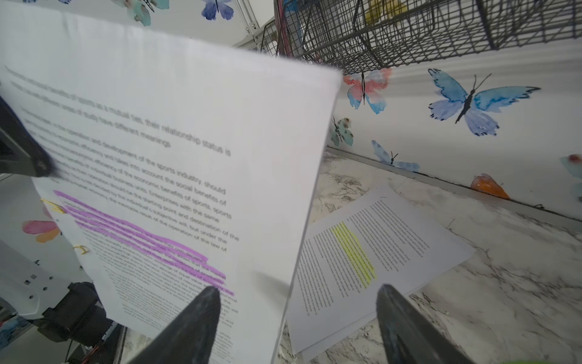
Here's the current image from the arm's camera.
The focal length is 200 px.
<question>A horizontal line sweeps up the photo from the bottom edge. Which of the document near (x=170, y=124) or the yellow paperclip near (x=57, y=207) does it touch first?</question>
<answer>the yellow paperclip</answer>
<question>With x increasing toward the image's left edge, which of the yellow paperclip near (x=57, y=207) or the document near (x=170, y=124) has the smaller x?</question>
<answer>the document</answer>
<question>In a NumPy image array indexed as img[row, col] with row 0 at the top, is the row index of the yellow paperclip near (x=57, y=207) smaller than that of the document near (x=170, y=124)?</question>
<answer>no</answer>
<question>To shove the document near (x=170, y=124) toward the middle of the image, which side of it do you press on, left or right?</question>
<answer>left</answer>
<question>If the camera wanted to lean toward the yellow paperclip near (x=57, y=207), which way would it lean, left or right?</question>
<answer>left</answer>
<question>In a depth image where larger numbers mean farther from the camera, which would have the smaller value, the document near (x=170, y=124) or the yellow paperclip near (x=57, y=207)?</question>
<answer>the document</answer>
